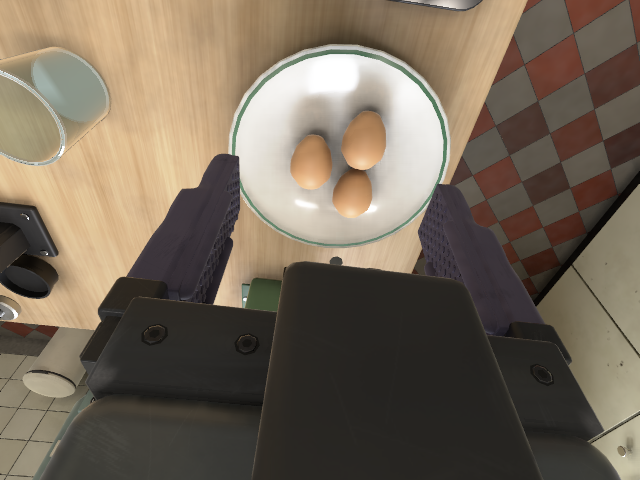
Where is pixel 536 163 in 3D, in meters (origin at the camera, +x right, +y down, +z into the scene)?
(0.819, -0.289, 1.308)

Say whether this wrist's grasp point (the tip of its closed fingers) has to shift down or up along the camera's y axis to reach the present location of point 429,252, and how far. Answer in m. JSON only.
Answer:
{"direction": "down", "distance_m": 0.025}

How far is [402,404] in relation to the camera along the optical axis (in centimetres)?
4.1

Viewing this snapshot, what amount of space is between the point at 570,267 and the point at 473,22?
157.8 cm

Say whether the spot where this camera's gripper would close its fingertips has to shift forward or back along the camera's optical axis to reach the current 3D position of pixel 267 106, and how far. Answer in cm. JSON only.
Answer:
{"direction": "forward", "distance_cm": 16.5}

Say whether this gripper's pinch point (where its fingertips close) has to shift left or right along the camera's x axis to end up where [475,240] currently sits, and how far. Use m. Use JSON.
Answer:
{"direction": "right", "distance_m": 0.047}

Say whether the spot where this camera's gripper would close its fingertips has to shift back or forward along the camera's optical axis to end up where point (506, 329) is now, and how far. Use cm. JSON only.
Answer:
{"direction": "back", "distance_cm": 6.3}

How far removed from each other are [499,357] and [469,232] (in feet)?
0.194

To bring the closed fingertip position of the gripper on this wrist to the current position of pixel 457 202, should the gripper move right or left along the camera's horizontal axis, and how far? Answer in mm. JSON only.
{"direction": "right", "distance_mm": 48}

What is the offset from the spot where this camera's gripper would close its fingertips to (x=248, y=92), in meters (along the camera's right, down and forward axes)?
(-0.070, -0.110, 0.147)

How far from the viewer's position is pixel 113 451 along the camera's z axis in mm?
51

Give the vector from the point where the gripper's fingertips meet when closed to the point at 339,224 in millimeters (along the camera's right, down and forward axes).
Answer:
(16, 1, 255)

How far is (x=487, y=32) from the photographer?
0.300m

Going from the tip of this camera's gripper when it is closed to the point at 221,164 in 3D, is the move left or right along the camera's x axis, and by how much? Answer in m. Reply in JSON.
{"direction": "left", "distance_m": 0.046}

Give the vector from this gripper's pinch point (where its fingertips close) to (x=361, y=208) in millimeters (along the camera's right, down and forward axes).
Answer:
(37, -13, 206)

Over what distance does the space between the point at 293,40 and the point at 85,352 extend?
1.023ft

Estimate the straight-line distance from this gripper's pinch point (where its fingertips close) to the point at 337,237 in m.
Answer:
0.260

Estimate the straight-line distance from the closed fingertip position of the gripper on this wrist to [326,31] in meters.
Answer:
0.220

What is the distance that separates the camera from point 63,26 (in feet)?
1.010

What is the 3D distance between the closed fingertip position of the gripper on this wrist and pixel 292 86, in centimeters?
19.7
